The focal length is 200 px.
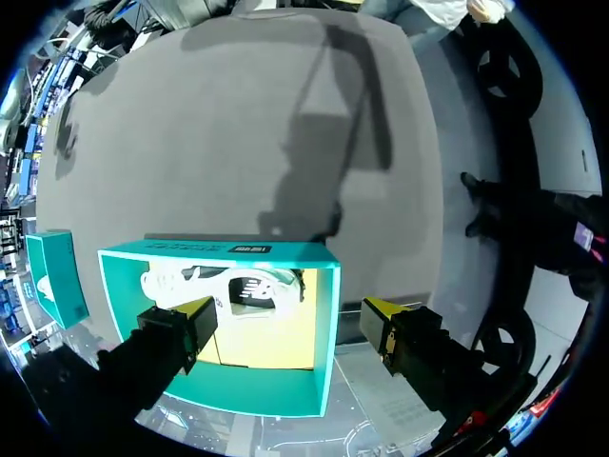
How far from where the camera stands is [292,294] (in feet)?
0.834

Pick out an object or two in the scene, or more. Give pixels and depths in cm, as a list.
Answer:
- shoe (224,285): 24.6 cm

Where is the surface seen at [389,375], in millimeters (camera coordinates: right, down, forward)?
(141, 228, 225)

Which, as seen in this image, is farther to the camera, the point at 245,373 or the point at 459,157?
the point at 459,157

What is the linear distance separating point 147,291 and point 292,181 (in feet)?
1.063

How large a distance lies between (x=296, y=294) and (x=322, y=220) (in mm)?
142

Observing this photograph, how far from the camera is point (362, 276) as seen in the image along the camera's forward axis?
14.10 inches

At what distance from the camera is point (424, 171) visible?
34.4 cm

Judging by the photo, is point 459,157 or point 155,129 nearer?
point 155,129

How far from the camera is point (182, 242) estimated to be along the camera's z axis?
0.323 meters

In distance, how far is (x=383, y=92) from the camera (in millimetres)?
325

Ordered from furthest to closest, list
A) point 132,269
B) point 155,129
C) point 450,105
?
point 450,105 > point 155,129 > point 132,269

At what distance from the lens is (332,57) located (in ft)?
1.030

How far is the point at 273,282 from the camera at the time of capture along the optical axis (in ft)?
0.810

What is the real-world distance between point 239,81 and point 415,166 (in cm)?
39.5

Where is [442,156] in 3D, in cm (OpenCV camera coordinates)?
(103.0, -50.7, 109.6)

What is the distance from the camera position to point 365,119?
33.1cm

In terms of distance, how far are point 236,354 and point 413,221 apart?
461 mm
